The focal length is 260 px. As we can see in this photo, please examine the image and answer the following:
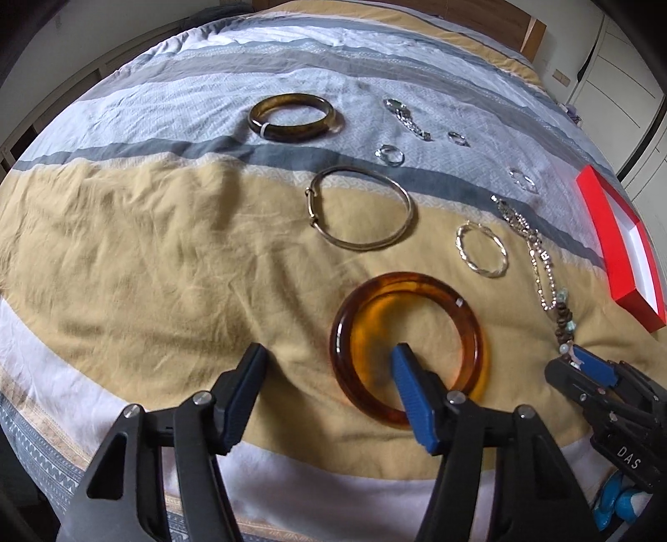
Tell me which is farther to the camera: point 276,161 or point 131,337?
point 276,161

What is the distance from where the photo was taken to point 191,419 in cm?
6.1

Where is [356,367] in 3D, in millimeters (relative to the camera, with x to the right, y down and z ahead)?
(11, 38, 107)

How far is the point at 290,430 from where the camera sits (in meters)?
0.093

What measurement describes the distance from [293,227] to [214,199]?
0.171 feet

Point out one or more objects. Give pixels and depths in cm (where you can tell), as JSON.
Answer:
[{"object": "thin metal bangle", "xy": [362, 208]}, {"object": "dark tortoiseshell bangle", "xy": [292, 118]}, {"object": "translucent amber bangle", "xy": [342, 342]}, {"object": "striped bedspread", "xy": [146, 258], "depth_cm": 12.1}, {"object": "twisted gold hoop bracelet", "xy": [481, 250]}]

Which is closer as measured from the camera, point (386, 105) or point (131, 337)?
point (131, 337)

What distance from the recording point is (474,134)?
8.40 inches

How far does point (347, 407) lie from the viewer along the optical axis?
96mm

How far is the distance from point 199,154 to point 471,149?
0.239m

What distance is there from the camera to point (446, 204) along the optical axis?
0.157m

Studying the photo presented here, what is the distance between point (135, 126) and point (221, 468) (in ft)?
1.034

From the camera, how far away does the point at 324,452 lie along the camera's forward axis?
89mm

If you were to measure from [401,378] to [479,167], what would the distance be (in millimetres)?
193

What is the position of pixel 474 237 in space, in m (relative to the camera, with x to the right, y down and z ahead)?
(0.092, -0.028, 0.145)

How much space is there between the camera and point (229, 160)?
6.22 inches

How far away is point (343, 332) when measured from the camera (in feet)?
0.349

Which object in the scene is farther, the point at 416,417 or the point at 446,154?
the point at 446,154
